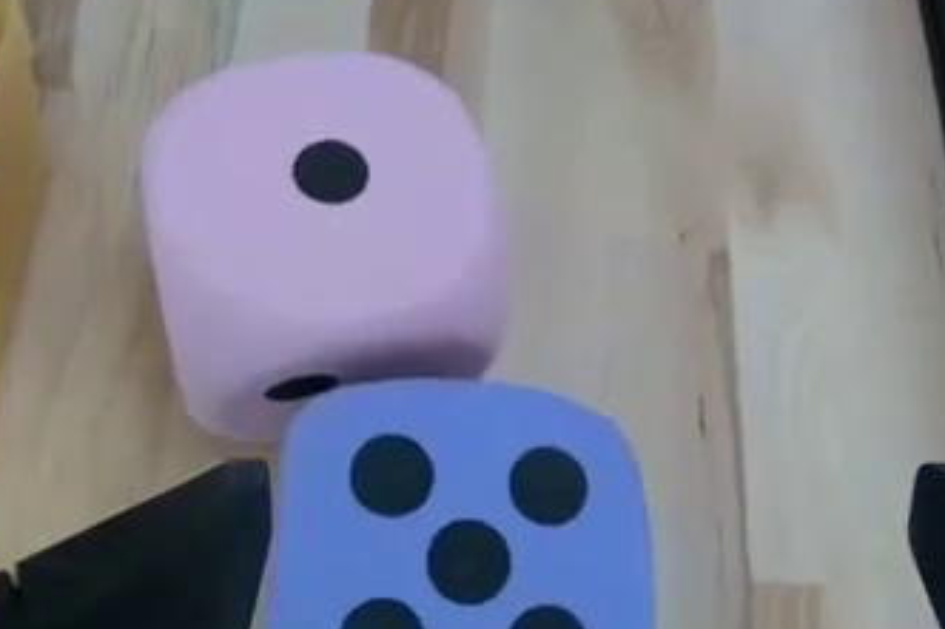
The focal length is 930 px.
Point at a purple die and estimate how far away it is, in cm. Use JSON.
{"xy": [459, 601], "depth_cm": 18.1}
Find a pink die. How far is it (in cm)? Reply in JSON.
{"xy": [325, 234], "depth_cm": 20.5}
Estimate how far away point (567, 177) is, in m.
0.320
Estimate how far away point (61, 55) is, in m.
0.297
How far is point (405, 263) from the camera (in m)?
0.207
